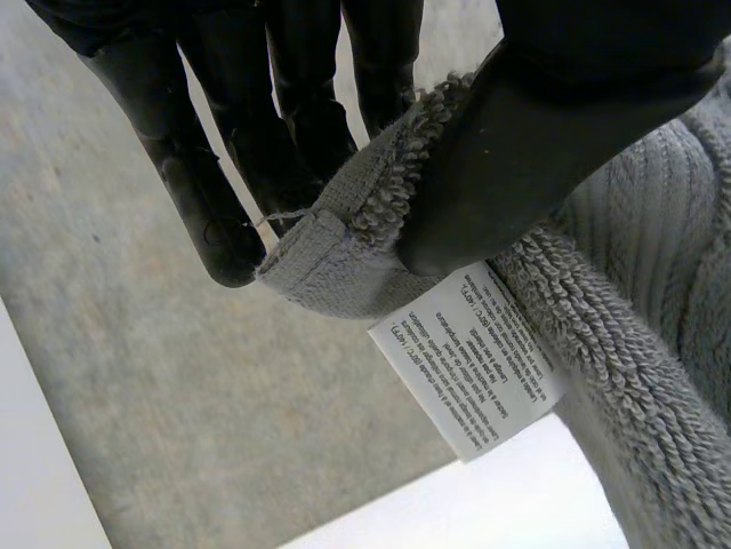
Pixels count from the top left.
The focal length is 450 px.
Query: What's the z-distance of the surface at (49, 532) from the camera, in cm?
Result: 46.5 cm
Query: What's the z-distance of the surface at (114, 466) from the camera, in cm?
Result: 56.8 cm
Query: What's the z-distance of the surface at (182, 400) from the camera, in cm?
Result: 58.3 cm
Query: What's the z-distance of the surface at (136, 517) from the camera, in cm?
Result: 57.3 cm
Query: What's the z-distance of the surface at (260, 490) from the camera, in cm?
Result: 60.3 cm
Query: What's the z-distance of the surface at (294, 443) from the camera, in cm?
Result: 61.1 cm
